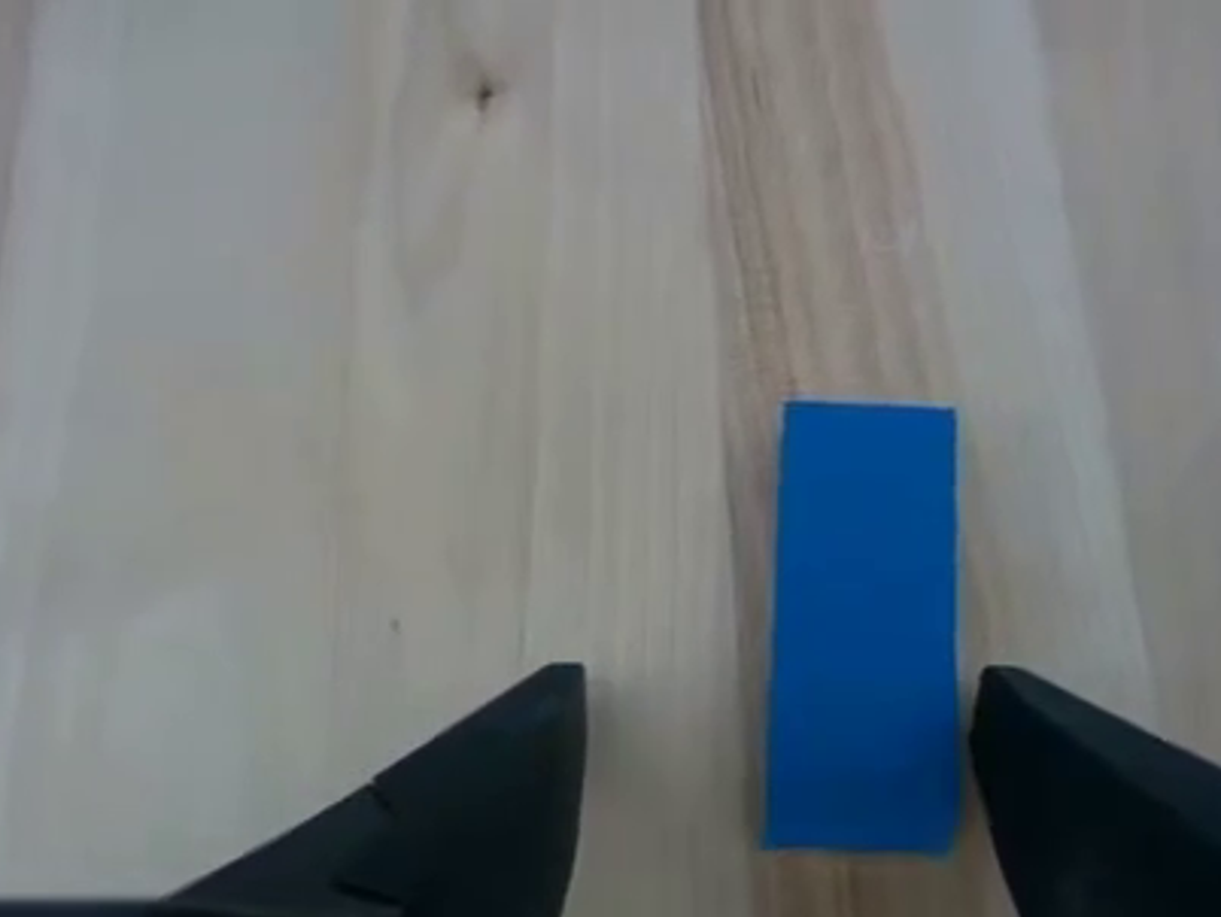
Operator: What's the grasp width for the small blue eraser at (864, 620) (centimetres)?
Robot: 2.1 centimetres.
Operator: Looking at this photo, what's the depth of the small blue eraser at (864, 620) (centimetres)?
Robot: 11.0 centimetres.
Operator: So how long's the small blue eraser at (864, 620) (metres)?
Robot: 0.051 metres.
